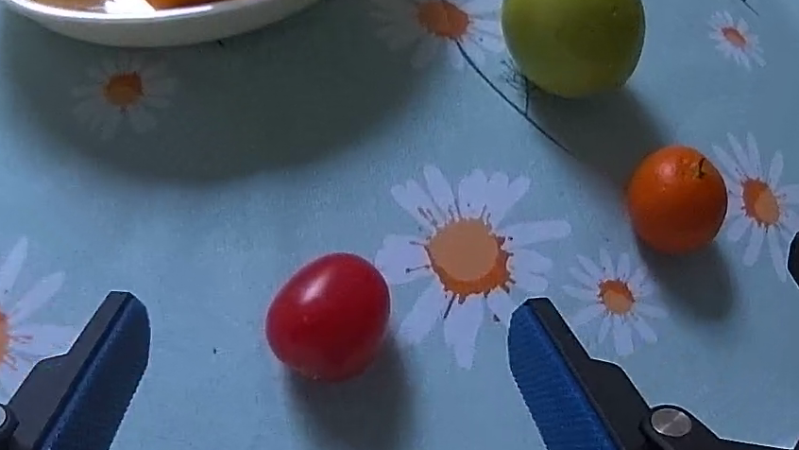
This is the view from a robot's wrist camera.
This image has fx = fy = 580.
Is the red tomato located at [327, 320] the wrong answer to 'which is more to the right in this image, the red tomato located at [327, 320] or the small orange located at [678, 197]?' Yes.
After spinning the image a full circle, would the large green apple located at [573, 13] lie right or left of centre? Right.
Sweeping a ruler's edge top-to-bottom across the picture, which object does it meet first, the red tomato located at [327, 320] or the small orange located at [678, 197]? The small orange.
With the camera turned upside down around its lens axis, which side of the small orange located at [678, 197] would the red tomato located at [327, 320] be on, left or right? Right.
